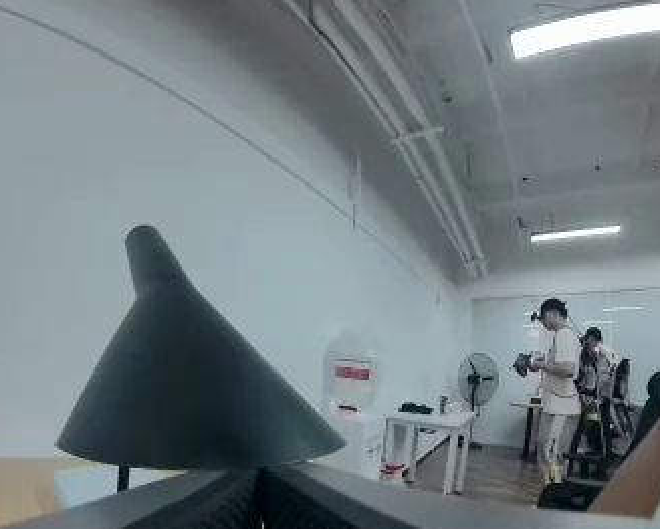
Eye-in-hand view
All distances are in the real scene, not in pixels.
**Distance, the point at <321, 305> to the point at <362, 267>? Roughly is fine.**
63 centimetres

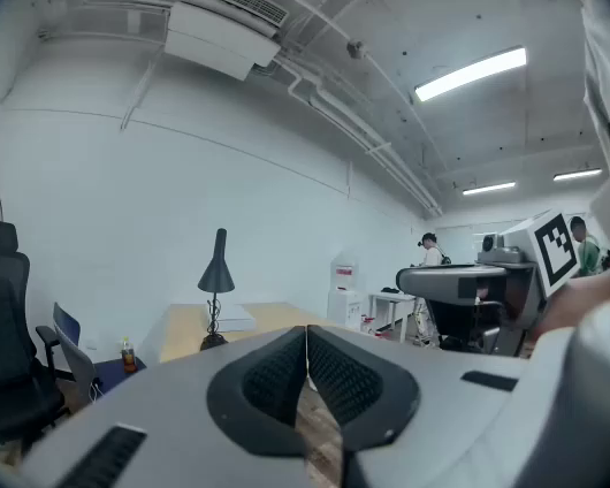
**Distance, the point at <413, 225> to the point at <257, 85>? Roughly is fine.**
437 centimetres

